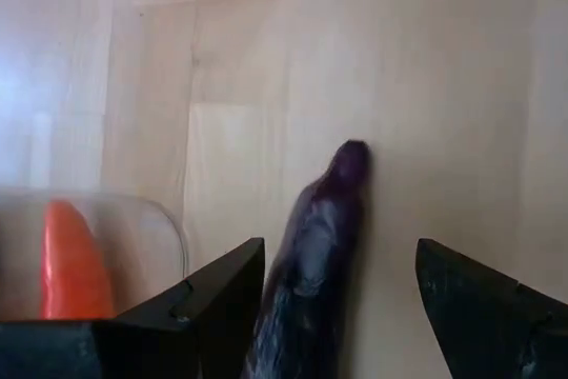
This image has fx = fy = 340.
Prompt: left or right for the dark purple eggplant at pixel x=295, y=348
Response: left

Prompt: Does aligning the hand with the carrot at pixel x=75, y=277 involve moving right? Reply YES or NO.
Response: NO

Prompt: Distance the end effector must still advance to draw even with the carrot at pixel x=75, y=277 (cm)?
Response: 2.6cm

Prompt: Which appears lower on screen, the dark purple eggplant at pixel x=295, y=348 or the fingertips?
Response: the dark purple eggplant at pixel x=295, y=348

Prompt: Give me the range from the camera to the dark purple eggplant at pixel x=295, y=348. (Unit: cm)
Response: 11.2cm

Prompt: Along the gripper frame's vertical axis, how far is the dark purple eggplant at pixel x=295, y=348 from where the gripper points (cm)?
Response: down by 3.1cm

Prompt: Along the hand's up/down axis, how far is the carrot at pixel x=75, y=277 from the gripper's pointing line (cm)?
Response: down by 2.7cm

